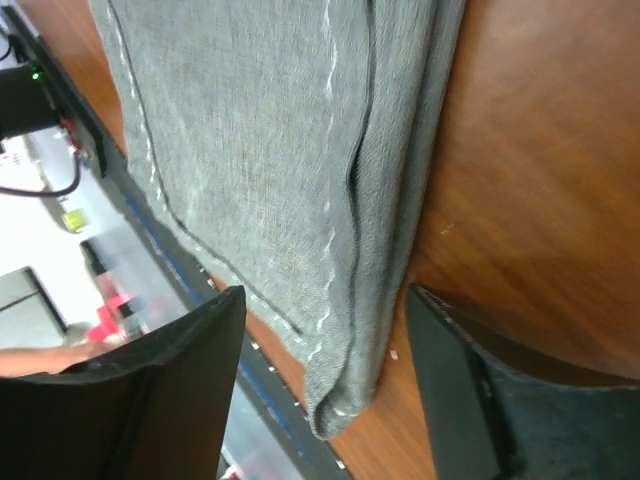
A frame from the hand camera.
Right now, the cloth located at (281, 117) is 7.1 cm from the gripper tips.
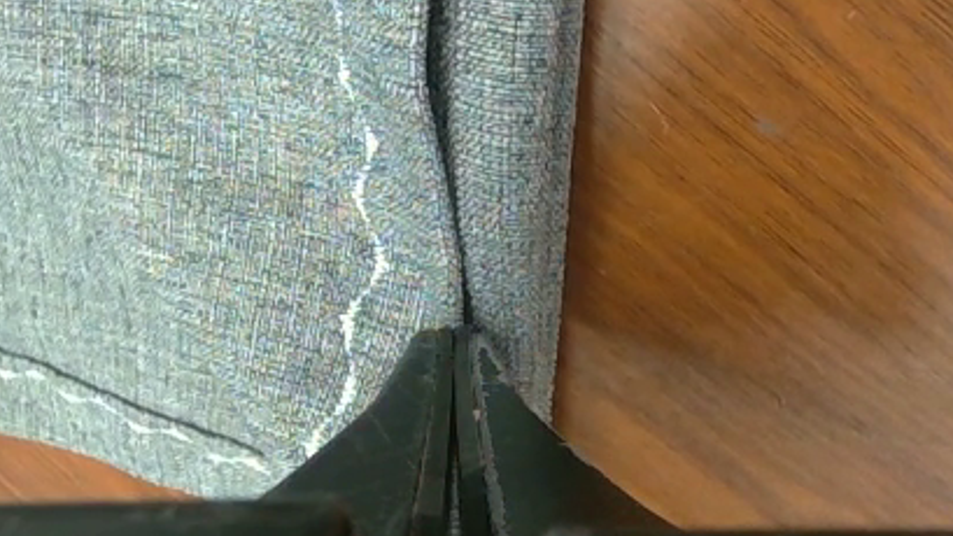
Right now, the cloth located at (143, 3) is 8.2 cm from the gripper tips.
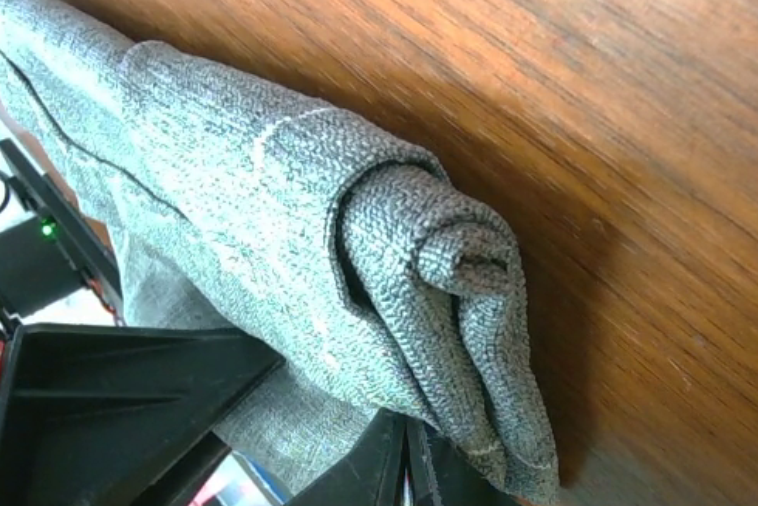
Right now, the cloth located at (262, 211) is 6.3 cm from the gripper tips.
